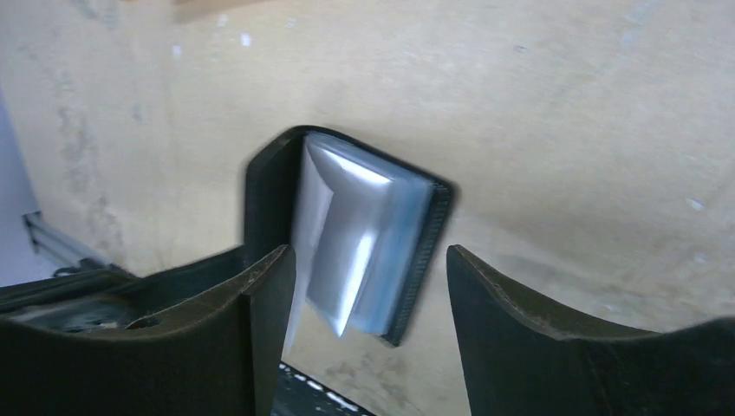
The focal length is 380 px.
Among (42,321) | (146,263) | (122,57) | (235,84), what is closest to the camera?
(42,321)

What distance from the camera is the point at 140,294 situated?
0.134 meters

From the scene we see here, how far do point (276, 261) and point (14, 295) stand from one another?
0.282 ft

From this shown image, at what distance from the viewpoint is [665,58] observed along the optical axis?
0.116 meters

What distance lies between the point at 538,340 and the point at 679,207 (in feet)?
0.317

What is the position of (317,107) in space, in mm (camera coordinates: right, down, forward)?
(-30, -57, 198)

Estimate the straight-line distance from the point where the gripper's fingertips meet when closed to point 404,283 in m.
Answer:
0.050

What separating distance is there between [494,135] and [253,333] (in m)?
0.115

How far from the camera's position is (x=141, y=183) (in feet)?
1.098

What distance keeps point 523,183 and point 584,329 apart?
3.69 inches

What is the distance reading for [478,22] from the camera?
142mm

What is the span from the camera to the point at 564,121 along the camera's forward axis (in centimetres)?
13.7

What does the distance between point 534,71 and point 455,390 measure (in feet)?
0.534

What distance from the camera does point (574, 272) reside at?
150 millimetres

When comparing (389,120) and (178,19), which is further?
(178,19)

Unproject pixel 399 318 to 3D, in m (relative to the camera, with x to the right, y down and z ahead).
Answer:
(0.013, 0.056, 0.204)

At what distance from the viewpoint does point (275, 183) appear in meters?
0.168

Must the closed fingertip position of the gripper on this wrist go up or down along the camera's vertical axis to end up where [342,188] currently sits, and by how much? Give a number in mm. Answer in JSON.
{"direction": "up", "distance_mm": 27}

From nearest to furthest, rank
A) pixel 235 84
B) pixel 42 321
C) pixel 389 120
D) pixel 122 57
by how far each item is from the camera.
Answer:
pixel 42 321, pixel 389 120, pixel 235 84, pixel 122 57

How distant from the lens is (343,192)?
174 millimetres

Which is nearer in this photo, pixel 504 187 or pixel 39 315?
pixel 39 315

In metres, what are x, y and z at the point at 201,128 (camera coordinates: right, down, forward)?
(-0.120, -0.060, 0.261)

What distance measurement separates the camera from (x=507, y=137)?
0.149 metres

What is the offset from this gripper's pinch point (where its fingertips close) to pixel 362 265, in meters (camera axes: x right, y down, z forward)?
(-0.004, 0.009, 0.031)

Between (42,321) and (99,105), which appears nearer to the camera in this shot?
(42,321)

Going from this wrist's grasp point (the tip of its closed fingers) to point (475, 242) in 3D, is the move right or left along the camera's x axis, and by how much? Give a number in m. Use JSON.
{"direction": "right", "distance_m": 0.047}

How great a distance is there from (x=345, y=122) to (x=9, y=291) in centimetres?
14.5
